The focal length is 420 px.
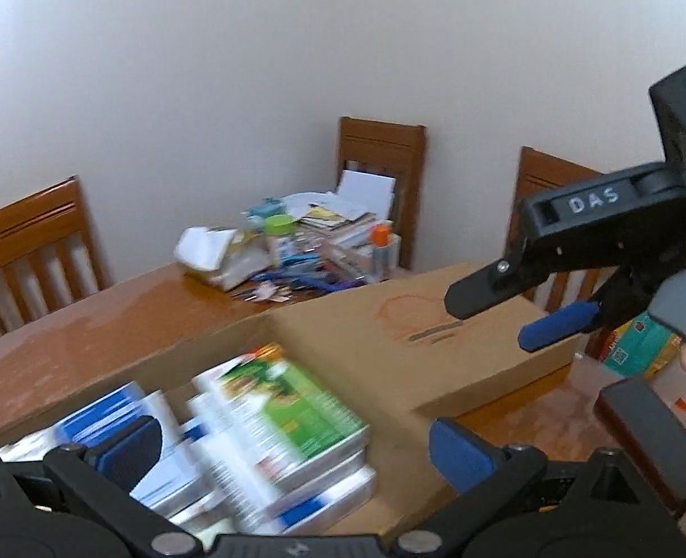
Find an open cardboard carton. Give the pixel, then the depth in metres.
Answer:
[211, 336], 0.325 metres

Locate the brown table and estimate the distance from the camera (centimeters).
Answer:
(48, 352), 47.8 centimeters

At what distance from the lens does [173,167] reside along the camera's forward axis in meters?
1.177

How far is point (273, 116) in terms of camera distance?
52.85 inches

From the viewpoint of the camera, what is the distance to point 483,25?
92.7 cm

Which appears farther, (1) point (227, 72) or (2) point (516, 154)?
(1) point (227, 72)

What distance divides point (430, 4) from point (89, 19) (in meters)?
0.958

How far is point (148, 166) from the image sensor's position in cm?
112.4

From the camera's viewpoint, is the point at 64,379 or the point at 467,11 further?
the point at 467,11

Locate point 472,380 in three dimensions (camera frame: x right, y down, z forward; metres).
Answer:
(0.123, 0.092, 0.373)

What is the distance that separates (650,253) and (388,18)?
1.292 metres

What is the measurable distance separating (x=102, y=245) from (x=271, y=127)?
676 mm

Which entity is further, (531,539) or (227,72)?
(227,72)

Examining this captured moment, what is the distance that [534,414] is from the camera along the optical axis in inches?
14.70

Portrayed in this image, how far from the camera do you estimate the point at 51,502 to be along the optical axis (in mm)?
69

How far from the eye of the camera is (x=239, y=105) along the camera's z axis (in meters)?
1.247

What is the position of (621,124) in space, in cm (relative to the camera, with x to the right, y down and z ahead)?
(63.5, -36.1, 74.6)

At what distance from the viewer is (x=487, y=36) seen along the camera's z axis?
0.932 meters

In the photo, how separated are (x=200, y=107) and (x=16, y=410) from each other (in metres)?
1.054
